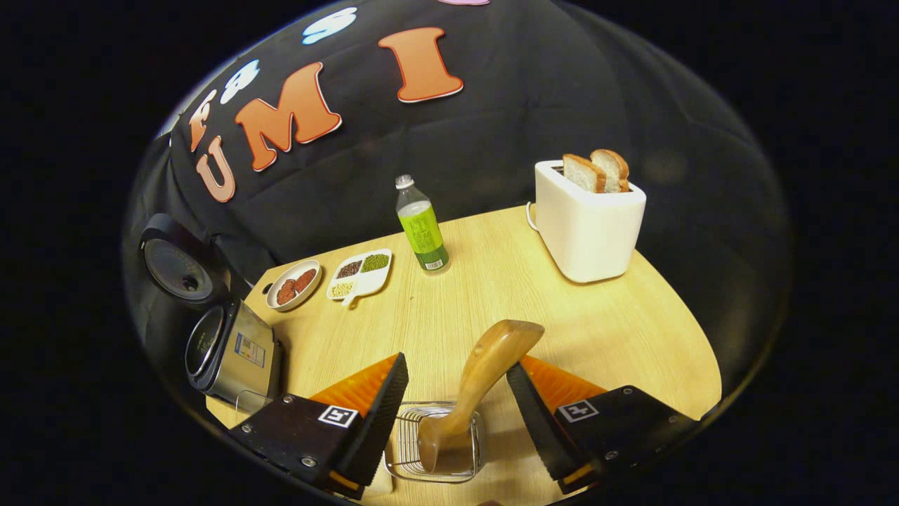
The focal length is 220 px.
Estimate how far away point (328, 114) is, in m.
0.392
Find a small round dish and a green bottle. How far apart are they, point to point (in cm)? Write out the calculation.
Small round dish: at (310, 264), depth ≈ 55.7 cm
Green bottle: at (413, 204), depth ≈ 34.4 cm
Offset across the image ≈ 36.3 cm
Depth offset = 55.7 - 34.4 = 21.3 cm
Straight-line distance = √(offset across the image² + depth offset²) = √(36.3² + 21.3²) = 42.1 cm
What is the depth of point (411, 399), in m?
0.223
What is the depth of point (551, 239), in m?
0.358
